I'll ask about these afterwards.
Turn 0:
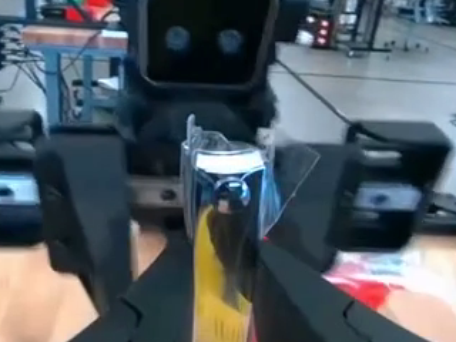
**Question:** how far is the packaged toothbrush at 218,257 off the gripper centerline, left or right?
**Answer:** left by 0.3 cm

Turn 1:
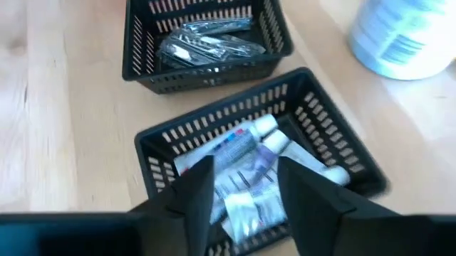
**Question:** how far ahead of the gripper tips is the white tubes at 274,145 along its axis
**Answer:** around 8.9 cm

